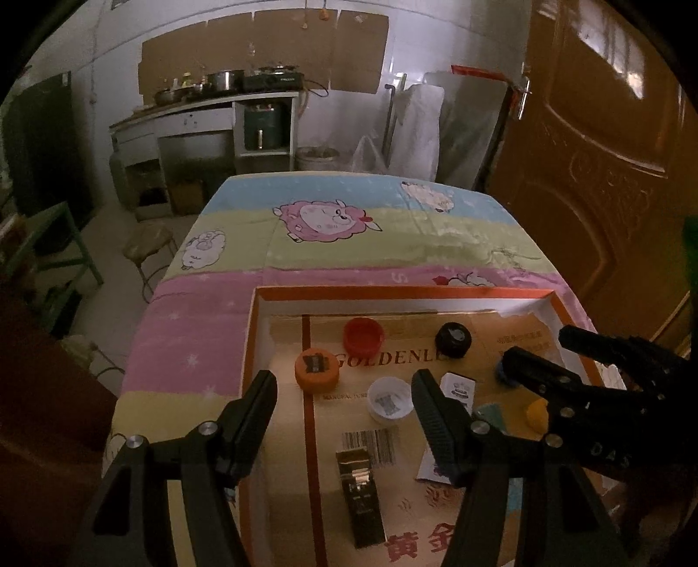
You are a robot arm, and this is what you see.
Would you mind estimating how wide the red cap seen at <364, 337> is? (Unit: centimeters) Just about 3.0 cm.
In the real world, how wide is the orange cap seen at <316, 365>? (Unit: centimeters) roughly 2.8 cm
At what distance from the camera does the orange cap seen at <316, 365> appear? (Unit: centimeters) 17.0 cm.
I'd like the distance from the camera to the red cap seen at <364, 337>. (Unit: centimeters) Depth: 19.6 cm.
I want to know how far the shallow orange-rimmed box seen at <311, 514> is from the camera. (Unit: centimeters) I'd say 11.7 cm.
